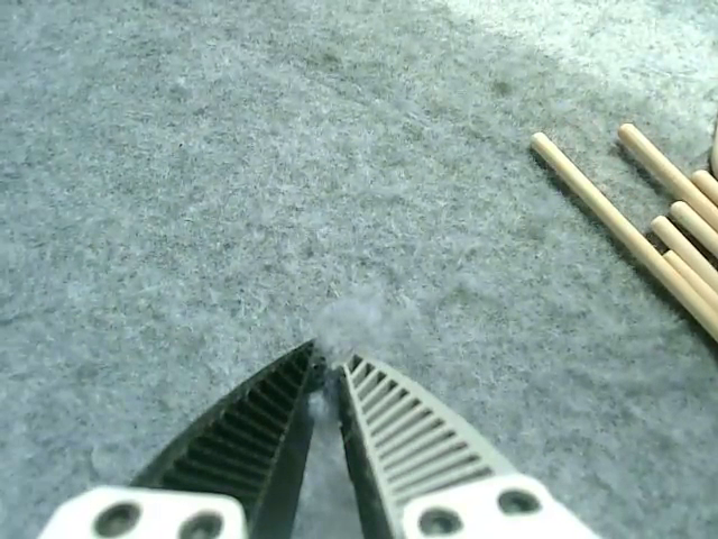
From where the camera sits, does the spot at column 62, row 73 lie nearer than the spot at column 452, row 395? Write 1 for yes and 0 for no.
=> 0
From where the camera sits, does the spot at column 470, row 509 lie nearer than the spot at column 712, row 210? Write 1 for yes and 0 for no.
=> 1
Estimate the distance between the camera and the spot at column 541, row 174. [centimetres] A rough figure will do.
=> Approximately 18 cm.
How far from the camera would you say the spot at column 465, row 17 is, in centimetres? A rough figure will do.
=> Approximately 21 cm.
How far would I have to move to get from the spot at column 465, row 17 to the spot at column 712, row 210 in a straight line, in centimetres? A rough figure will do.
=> Approximately 12 cm.
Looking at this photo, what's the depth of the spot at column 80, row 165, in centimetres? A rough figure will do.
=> Approximately 18 cm.
